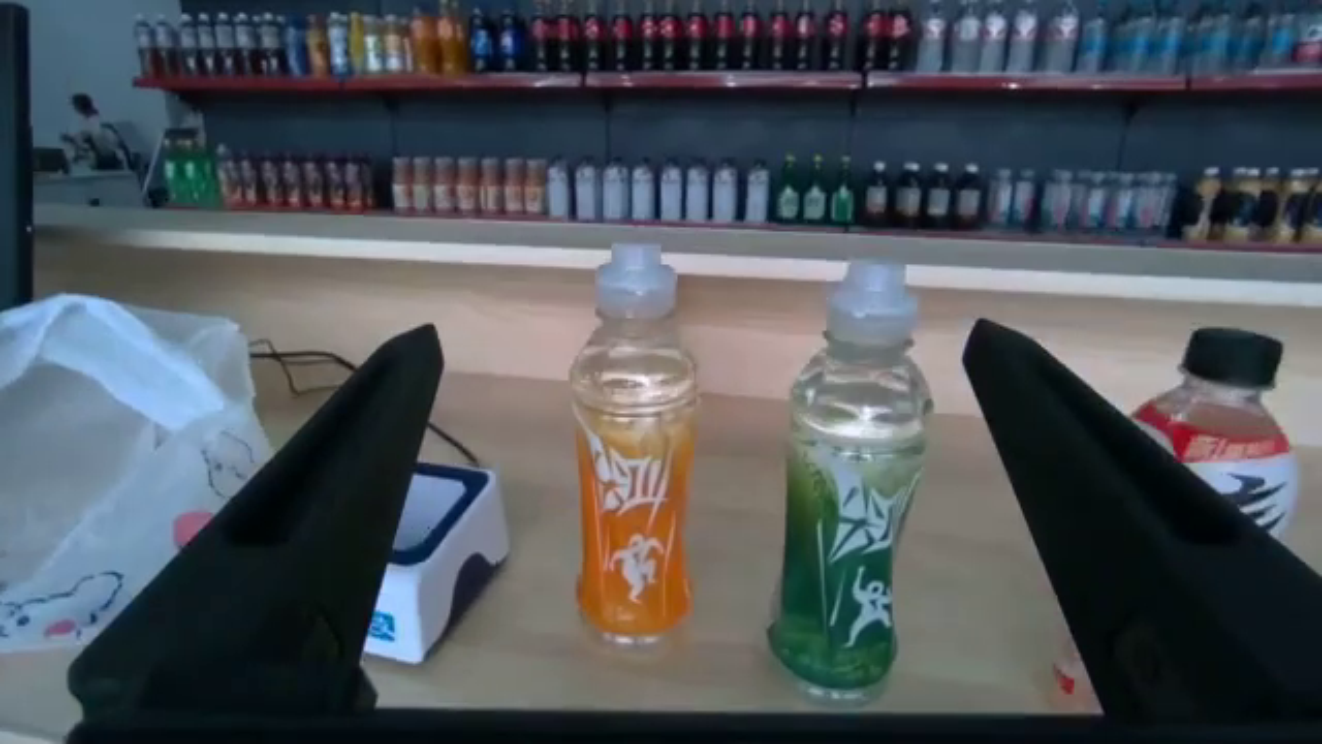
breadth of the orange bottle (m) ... 0.058
